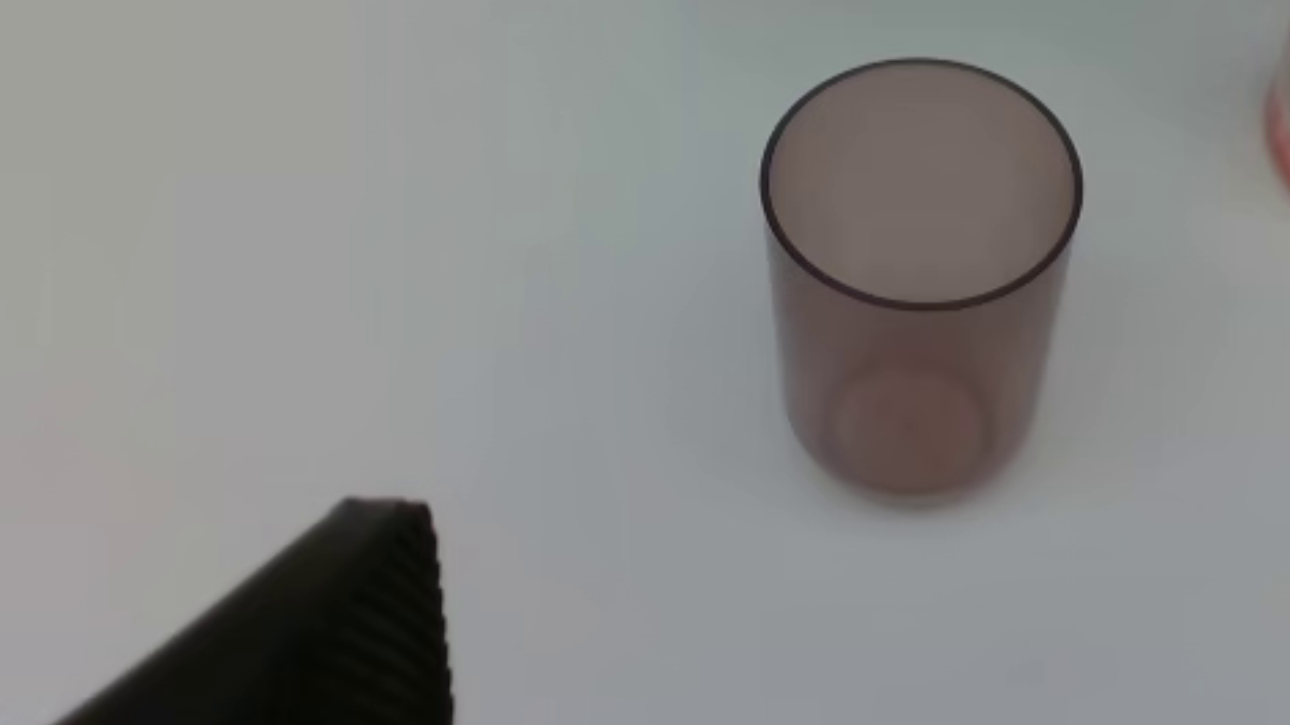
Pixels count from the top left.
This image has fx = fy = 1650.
the mauve cup at 923,186 maximum length (millimeters)	107
width across the mauve cup at 923,186 (millimeters)	61
distance camera to the mauve cup at 923,186 (millimeters)	400
